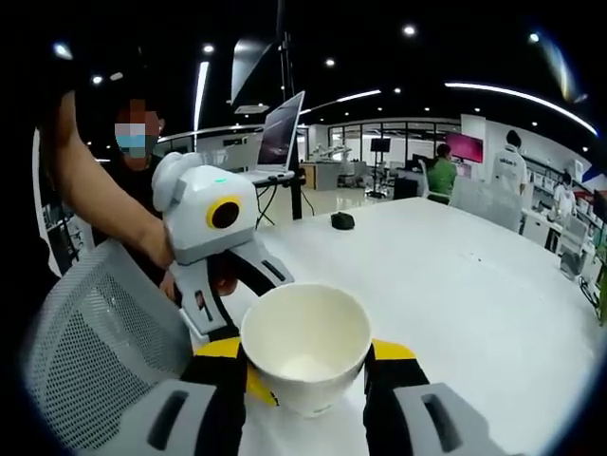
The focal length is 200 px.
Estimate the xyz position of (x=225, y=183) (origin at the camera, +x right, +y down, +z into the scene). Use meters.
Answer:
(-0.055, -0.042, 0.126)

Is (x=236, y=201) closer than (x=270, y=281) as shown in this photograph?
Yes

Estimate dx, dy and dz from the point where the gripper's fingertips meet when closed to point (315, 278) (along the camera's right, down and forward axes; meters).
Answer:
(0.008, 0.004, 0.222)

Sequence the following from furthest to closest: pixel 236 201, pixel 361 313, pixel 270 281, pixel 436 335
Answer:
pixel 436 335
pixel 270 281
pixel 236 201
pixel 361 313

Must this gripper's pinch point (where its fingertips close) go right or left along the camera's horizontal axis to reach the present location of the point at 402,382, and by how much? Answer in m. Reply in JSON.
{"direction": "right", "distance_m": 0.028}

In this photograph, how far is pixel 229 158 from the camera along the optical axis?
5163 millimetres

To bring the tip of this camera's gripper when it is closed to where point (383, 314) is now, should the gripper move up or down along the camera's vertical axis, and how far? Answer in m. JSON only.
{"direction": "down", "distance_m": 0.045}

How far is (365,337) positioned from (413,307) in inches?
8.73

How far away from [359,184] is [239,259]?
5547 mm

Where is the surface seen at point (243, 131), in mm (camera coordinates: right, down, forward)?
(-1794, -3349, 5015)

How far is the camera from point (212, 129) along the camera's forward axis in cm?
470.3

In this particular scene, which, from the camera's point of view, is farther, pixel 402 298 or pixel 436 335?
pixel 402 298

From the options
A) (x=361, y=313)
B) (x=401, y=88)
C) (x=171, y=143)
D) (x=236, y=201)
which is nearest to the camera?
(x=361, y=313)

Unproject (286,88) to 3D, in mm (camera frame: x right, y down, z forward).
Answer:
(-61, -552, 545)

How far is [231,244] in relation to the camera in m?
0.168

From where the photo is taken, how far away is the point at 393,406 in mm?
48

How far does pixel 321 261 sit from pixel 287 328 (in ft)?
0.931

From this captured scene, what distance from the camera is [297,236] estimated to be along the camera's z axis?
52.4 centimetres

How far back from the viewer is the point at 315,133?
5376 mm

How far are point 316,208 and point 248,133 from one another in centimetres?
359.5

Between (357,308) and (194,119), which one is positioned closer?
(357,308)

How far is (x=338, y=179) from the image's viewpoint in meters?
5.045

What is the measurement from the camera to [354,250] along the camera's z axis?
0.443 meters

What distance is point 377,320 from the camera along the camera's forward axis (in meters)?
0.251

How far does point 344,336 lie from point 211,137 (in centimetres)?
625.6

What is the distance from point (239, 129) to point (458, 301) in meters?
6.232

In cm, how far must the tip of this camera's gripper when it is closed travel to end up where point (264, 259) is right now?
8.5
